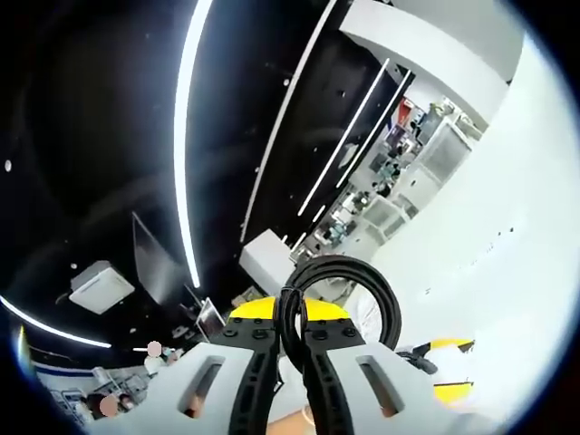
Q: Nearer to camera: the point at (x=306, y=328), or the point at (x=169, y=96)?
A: point at (x=306, y=328)
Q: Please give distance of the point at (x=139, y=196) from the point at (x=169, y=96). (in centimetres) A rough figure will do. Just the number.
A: 126
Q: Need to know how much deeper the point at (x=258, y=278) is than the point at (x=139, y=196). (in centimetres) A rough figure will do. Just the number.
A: 313
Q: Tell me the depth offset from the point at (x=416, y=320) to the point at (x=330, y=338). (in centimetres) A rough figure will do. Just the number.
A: -21
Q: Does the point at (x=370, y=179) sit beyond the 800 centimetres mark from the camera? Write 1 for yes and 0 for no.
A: 0
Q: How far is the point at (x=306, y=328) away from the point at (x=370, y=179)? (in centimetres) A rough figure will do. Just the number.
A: 540
